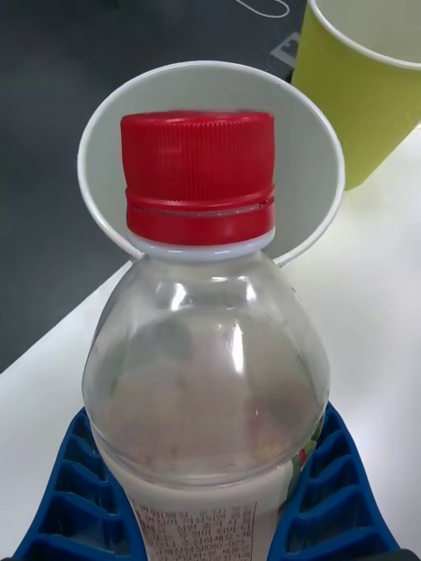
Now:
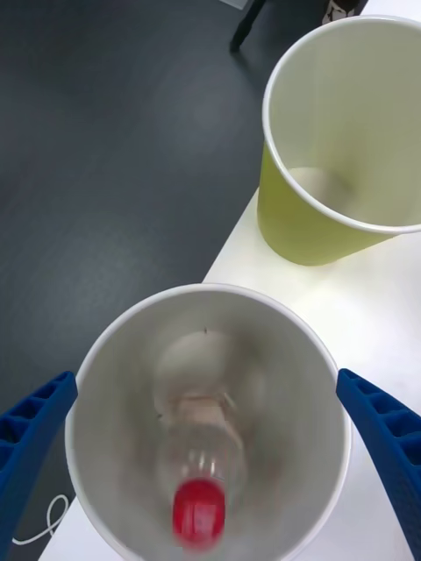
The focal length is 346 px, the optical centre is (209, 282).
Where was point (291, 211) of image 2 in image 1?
[314, 70]
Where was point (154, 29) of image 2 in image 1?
hidden
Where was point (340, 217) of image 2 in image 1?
[358, 46]
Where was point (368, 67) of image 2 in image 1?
out of view
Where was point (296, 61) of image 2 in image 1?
out of view
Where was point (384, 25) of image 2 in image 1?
out of view
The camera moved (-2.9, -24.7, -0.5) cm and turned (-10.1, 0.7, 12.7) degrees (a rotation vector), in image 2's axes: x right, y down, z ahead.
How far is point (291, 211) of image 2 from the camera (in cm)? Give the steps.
Same point in image 1: (314, 70)
Lens distortion: small
Without the rotation = (314, 70) rotated by (10.1, -0.7, -12.7) degrees = (261, -45)
Shift in y = -45 - 211 = -256 px
Pixels from centre = -45 - 282 = -327 px
Depth = (focal length * move down - pixels from centre * move ahead) / shift = (346 * (-24.7) - (-327) * (-0.5)) / (-256) = (-8546.2 - 163.5) / (-256) = -8709.7 / (-256) = 34.0 cm
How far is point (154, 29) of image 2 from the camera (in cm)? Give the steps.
Same point in image 1: hidden, so can't triangulate
Estimated depth: about 152.6 cm
